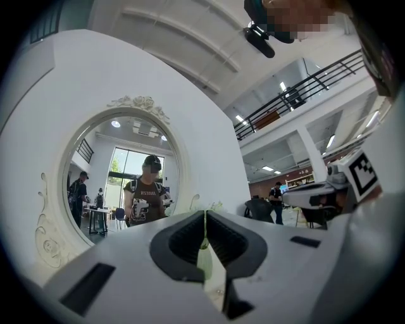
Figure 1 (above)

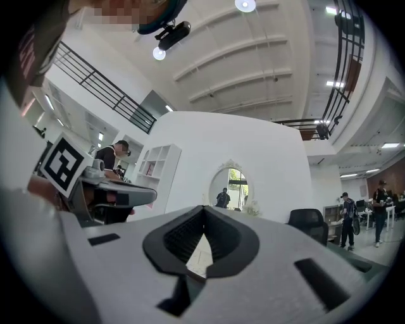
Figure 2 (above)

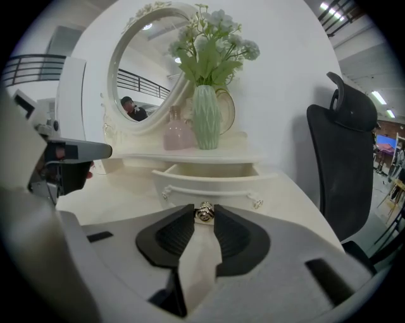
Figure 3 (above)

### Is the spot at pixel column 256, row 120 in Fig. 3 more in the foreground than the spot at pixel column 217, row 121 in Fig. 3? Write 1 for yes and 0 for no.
0

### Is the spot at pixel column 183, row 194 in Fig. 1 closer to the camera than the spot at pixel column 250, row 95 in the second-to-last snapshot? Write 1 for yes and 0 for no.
1

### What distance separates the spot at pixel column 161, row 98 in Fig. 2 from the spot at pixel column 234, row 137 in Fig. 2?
4834 mm

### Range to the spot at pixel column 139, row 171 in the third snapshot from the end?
333 mm

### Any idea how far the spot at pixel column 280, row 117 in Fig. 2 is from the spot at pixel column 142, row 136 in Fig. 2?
6929 mm

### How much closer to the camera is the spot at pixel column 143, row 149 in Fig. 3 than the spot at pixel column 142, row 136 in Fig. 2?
2802 mm

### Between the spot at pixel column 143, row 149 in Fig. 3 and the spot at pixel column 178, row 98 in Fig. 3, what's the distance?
186 mm

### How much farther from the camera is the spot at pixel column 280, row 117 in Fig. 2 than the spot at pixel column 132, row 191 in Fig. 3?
4104 mm

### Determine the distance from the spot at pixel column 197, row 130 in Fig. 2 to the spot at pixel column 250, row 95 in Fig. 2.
4304 mm

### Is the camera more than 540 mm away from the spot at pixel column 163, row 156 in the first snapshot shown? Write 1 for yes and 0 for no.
0

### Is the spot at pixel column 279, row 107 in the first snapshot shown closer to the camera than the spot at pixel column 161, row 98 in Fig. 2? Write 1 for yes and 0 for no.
1

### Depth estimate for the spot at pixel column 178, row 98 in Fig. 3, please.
243 mm

